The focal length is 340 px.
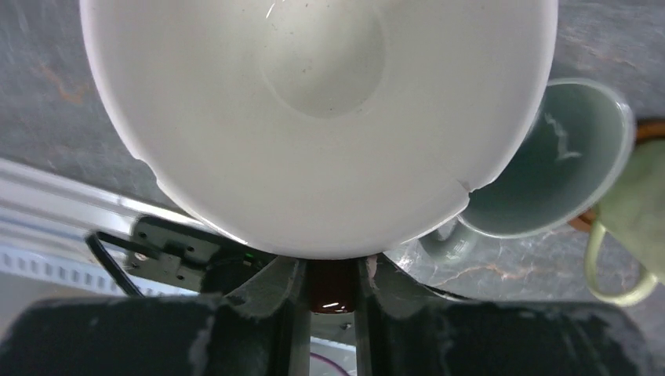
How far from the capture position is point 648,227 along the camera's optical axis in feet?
0.74

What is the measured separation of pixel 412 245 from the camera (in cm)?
32.4

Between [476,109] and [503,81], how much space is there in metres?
0.01

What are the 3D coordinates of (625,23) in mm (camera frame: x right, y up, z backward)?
(189, 109, -221)

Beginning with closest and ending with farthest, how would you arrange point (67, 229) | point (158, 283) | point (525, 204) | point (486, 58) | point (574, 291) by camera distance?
point (486, 58)
point (525, 204)
point (67, 229)
point (158, 283)
point (574, 291)

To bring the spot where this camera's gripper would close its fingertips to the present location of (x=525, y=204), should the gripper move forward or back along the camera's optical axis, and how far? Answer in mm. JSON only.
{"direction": "forward", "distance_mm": 54}

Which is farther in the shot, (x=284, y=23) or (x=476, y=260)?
(x=476, y=260)

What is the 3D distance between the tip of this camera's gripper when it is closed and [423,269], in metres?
0.22

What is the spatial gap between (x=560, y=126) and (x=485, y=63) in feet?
0.42

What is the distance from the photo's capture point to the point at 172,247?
0.30 metres

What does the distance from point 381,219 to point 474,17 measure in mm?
73

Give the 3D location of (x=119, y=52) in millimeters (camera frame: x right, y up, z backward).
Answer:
(-59, 37, -91)

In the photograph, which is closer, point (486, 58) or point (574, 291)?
point (486, 58)

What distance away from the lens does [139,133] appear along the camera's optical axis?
91 mm

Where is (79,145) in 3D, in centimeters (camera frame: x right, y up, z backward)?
(-19.1, 3.2, -24.8)

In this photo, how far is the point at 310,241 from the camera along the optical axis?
0.11 metres

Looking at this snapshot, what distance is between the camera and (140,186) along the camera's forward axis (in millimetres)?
271

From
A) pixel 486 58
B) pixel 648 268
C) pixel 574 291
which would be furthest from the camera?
pixel 574 291

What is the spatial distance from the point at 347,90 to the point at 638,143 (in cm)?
25.0

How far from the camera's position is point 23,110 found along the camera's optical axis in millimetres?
232

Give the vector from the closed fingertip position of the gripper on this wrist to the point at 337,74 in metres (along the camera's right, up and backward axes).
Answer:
(0.002, 0.071, -0.006)

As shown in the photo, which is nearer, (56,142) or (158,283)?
(56,142)

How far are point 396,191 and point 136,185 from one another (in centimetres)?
23.7

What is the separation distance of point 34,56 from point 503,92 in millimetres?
272

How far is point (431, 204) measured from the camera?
4.28 inches

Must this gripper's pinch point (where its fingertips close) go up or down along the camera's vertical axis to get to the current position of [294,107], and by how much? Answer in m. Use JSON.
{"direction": "up", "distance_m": 0.056}

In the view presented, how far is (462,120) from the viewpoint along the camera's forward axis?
0.12 metres
